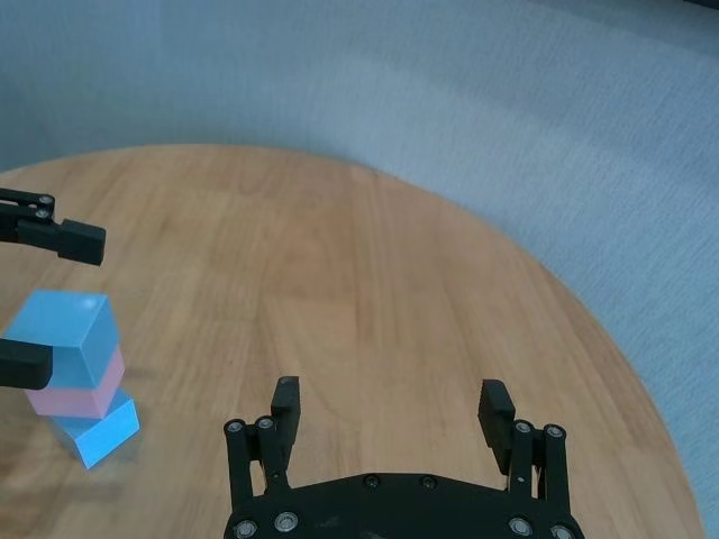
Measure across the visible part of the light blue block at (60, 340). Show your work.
True span ~ 4.1 cm
Opposite edges: (58, 388), (64, 291)
Apparent span = sqrt((64 - 58)**2 + (388 - 291)**2) = 97 px
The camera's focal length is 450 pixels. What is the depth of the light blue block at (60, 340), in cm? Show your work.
Distance = focal length * true span / apparent span = 450 * 4.1 / 97 = 19.0 cm
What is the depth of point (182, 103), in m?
0.62
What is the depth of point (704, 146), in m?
0.39
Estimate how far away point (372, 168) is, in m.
0.54
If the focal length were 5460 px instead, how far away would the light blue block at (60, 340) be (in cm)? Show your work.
Distance = focal length * true span / apparent span = 5460 * 4.1 / 97 = 230.8 cm
